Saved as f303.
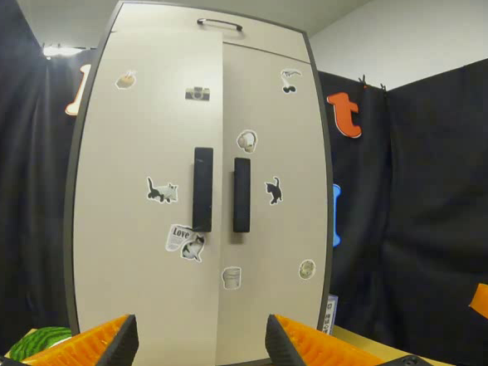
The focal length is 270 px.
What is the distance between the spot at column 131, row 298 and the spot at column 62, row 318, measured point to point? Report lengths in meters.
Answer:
0.689 meters
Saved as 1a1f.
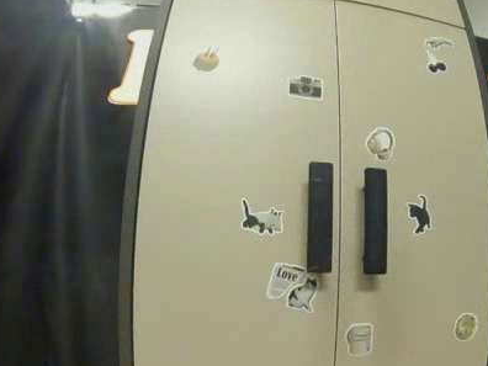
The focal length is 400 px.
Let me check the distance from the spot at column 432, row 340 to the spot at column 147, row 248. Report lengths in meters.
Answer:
0.395 meters
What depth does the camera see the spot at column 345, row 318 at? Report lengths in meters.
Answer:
0.440 meters
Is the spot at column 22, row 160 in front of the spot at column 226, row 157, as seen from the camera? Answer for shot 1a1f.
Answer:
no
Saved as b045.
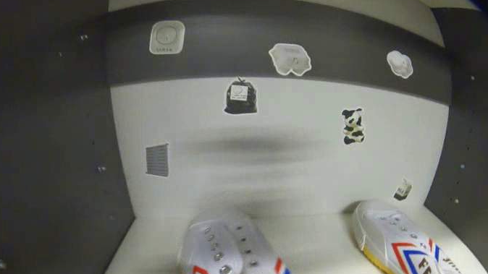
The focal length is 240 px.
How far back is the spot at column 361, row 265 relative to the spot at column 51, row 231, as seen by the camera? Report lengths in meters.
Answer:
0.079 meters
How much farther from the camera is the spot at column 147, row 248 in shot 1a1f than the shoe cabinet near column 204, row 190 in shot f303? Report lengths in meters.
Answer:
0.059 meters
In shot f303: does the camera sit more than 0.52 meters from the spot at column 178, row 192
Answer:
no
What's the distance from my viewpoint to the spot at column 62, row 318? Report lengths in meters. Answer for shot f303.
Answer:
0.692 meters
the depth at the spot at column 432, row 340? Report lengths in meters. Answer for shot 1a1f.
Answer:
0.442 meters
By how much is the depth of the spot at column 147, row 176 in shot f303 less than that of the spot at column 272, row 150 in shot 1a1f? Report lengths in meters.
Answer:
0.079 meters
